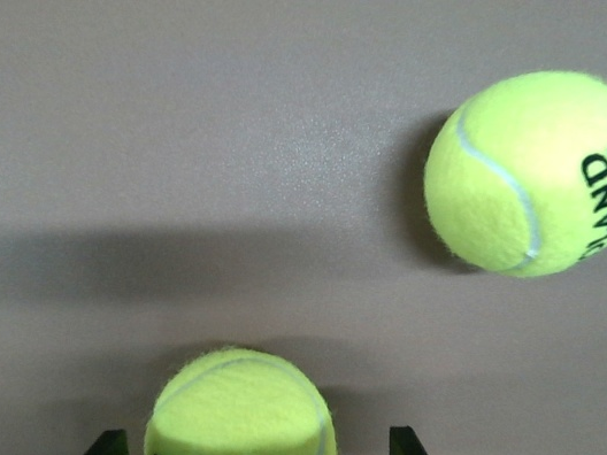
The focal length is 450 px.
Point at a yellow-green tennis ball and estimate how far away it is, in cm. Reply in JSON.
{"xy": [537, 172], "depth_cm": 12.5}
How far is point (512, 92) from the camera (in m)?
0.135
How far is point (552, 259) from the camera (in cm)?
13.8
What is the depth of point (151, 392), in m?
0.189
